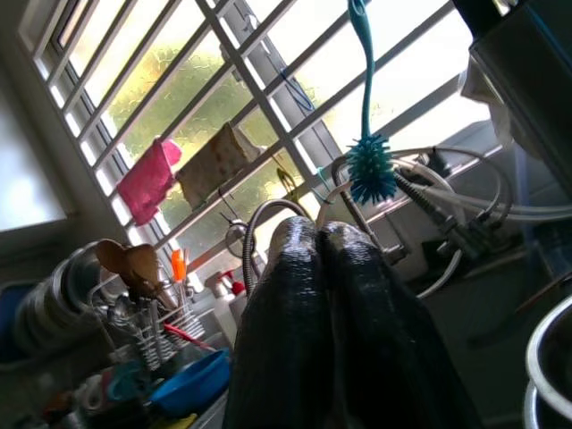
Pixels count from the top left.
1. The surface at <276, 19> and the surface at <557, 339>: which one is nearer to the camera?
The surface at <557, 339>.
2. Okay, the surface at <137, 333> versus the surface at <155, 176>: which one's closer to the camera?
The surface at <137, 333>.
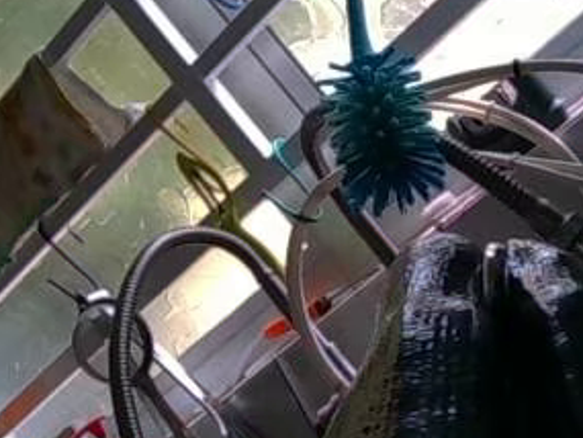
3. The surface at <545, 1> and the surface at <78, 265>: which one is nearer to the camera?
The surface at <545, 1>.
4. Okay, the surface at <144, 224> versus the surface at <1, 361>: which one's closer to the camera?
The surface at <144, 224>.
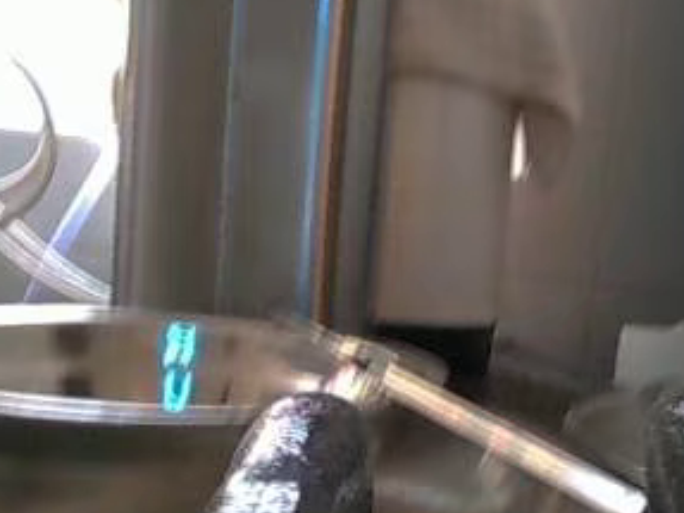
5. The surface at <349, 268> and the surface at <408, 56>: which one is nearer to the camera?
The surface at <349, 268>.
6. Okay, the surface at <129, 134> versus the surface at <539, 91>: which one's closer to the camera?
The surface at <129, 134>.
